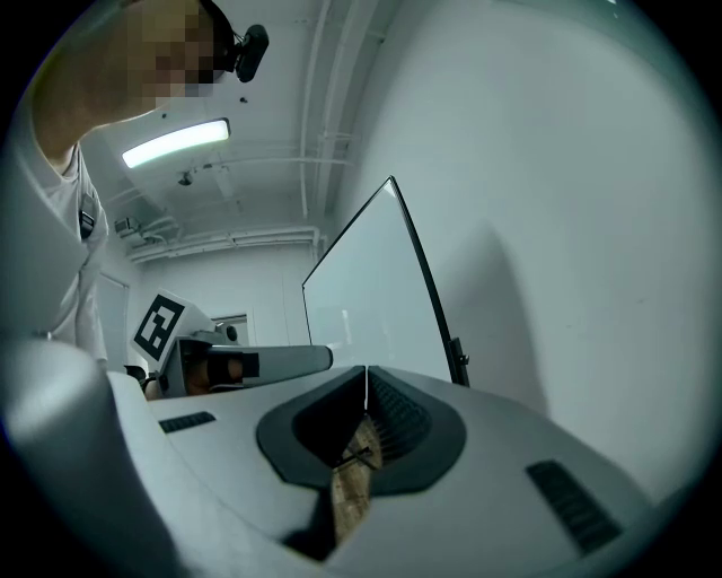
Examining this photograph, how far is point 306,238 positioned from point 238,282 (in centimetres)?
121.7

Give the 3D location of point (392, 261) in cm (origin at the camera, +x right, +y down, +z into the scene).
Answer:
(10.0, -8.1, 57.1)

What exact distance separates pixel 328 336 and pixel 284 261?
73.19 inches

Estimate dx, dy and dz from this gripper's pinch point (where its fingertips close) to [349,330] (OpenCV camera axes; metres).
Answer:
(-0.061, 0.176, 0.740)

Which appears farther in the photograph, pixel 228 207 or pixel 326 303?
pixel 228 207

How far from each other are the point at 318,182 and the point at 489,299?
7.784 ft

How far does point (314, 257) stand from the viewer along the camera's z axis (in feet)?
8.631

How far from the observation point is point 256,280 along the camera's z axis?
2.279m

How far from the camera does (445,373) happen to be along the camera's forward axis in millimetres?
414

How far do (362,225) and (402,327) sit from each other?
43.8cm

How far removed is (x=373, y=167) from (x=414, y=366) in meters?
1.528

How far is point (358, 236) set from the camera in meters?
0.725

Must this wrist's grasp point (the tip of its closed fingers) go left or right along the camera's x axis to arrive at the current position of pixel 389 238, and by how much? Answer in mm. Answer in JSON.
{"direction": "right", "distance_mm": 100}

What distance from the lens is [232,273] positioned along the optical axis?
2204 millimetres

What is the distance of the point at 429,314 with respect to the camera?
18.14 inches

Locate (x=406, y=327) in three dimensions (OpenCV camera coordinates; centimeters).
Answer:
(14.3, 13.9, 53.6)

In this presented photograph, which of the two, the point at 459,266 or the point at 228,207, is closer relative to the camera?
the point at 459,266

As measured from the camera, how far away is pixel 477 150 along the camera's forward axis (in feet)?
1.650

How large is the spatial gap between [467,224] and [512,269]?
0.267 meters

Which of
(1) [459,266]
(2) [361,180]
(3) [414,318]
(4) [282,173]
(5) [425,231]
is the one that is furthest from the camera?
(4) [282,173]

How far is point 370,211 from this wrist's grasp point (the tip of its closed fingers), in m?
0.641

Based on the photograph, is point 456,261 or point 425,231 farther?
point 425,231

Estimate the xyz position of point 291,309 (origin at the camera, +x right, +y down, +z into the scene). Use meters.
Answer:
(-1.008, 0.351, 2.301)

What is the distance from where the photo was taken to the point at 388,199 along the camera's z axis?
22.02 inches

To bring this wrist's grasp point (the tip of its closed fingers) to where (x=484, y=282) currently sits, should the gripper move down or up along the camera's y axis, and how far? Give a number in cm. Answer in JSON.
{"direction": "up", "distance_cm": 6.2}

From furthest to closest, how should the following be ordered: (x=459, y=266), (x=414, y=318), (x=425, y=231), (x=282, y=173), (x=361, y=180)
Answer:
1. (x=282, y=173)
2. (x=361, y=180)
3. (x=425, y=231)
4. (x=459, y=266)
5. (x=414, y=318)

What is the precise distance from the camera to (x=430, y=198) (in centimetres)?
81.2
